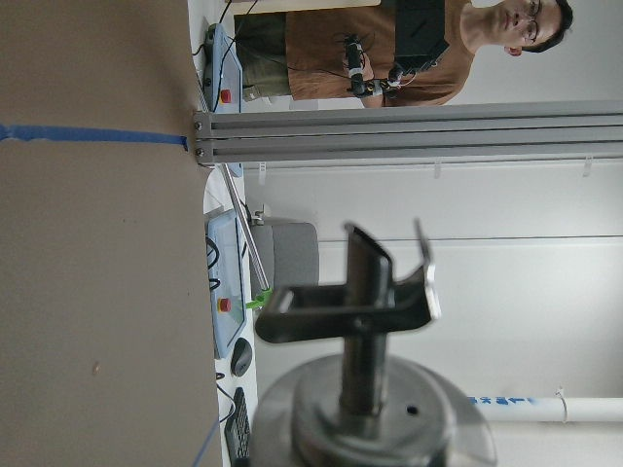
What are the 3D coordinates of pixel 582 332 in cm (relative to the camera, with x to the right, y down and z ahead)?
(152.7, 56.8, 254.2)

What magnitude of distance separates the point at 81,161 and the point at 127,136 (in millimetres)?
77

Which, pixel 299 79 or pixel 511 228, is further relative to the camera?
pixel 511 228

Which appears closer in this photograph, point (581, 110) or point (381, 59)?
point (581, 110)

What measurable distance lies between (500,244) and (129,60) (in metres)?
2.422

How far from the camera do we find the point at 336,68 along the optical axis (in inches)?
59.52

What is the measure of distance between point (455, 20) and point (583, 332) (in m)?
1.950

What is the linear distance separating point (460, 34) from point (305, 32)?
1.749 ft

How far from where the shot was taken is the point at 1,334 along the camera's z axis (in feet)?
0.836

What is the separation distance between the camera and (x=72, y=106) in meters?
0.326

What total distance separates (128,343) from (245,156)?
267 millimetres

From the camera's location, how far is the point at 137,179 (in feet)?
1.389

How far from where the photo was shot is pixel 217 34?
0.958 m

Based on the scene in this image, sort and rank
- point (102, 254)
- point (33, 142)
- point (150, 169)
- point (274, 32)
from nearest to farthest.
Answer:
1. point (33, 142)
2. point (102, 254)
3. point (150, 169)
4. point (274, 32)

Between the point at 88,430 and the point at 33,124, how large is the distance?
224 mm

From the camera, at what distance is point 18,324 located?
0.268m

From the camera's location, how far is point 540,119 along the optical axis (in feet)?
1.737

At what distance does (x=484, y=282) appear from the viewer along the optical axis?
8.325ft

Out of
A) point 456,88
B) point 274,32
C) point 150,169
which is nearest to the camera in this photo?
point 150,169

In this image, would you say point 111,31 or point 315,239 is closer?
point 111,31

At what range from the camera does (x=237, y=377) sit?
116.7cm

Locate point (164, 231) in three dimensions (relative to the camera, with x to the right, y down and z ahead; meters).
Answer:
(-0.159, -0.001, 0.485)

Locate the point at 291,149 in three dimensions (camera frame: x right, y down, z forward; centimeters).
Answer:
(-2.6, -10.3, 55.8)
